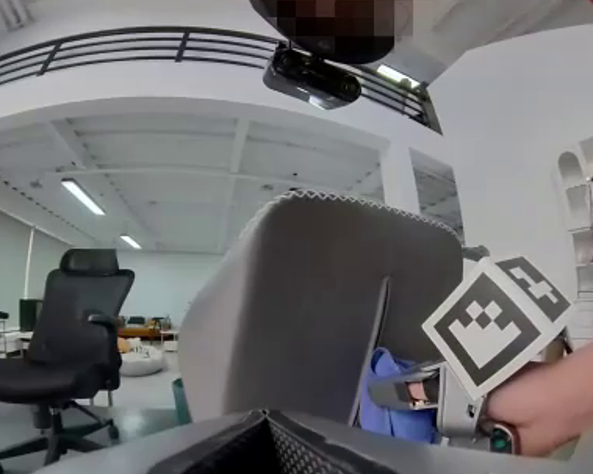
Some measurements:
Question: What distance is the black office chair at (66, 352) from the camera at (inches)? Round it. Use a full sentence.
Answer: The black office chair at (66, 352) appears at a camera distance of 27 inches.

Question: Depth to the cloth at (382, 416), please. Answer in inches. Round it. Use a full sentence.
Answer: Relative to the camera, the cloth at (382, 416) sits at a depth of 8 inches.

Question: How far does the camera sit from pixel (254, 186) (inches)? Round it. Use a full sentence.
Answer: Pixel (254, 186) lies at roughly 147 inches from the camera.

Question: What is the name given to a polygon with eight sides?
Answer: An octagon

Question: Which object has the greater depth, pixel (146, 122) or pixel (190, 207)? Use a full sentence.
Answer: In terms of distance to the camera, between pixel (146, 122) and pixel (190, 207) the larger belongs to pixel (190, 207).

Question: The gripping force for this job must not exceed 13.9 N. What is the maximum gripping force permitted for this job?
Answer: 13.9 N

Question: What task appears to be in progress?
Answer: Handling a blue, cloth-like item

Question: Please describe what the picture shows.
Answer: An indoor space with a white balcony wall and dark railing is shown, with a black office chair on the left, a large grey object in the centre, and a hand-held device bearing black-and-white square markers on the right.

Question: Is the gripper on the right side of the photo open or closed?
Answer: The gripper appears to be closed on a blue item.

